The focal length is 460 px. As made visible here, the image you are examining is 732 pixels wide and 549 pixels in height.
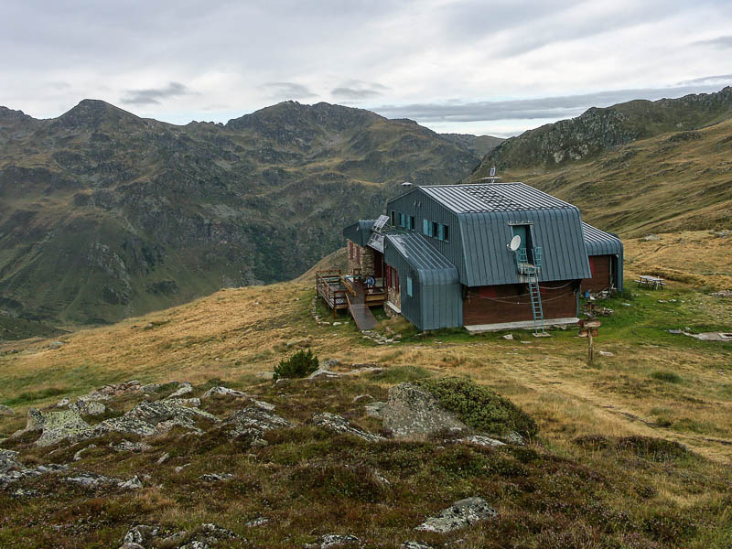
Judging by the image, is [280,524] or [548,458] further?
[548,458]

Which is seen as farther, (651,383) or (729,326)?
(729,326)

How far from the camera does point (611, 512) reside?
22.9 feet

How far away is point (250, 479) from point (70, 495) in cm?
290

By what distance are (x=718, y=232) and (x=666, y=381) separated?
3997 cm

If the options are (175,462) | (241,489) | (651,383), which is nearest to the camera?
(241,489)

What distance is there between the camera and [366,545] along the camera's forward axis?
19.3 ft

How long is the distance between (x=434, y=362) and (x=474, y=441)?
36.8 feet

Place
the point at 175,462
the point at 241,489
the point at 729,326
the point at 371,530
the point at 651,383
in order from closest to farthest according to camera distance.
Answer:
the point at 371,530, the point at 241,489, the point at 175,462, the point at 651,383, the point at 729,326

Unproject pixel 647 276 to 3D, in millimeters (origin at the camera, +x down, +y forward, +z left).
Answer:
(188, 37370, -22505)

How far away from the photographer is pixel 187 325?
4476 cm

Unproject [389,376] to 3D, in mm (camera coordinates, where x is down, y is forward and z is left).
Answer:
(4068, 18481, -924)

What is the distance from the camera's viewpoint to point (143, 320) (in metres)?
54.0

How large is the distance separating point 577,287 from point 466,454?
24.0 meters

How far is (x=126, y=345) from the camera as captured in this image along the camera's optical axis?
40.8 metres

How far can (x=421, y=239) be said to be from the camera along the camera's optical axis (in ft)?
112

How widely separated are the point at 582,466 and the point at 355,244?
36491 mm

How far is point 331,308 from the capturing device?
38811mm

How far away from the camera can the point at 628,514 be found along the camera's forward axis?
6938mm

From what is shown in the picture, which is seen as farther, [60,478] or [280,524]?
[60,478]

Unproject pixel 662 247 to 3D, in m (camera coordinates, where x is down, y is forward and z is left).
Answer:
(-2.82, 48.85, -31.03)

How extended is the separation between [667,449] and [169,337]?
125ft

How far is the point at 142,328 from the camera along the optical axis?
155ft
